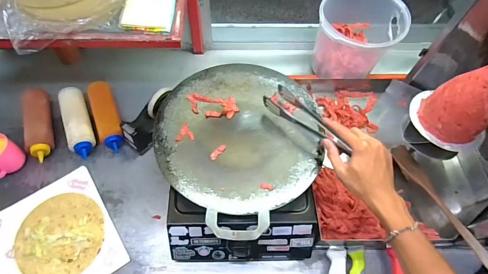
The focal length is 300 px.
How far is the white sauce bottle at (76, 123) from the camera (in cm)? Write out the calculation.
Edges: (67, 87), (85, 159)
Physical size ≈ 18.7 cm
Size in pixels = √((85 - 67)² + (159 - 87)²) = 74 px
Depth = focal length × physical size / size in pixels = 300 × 18.7 / 74 = 75.8 cm
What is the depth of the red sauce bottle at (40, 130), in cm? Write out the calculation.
Edges: (34, 88), (41, 163)
Physical size ≈ 18.6 cm
Size in pixels = √((41 - 34)² + (163 - 88)²) = 75 px
Depth = focal length × physical size / size in pixels = 300 × 18.6 / 75 = 74.4 cm
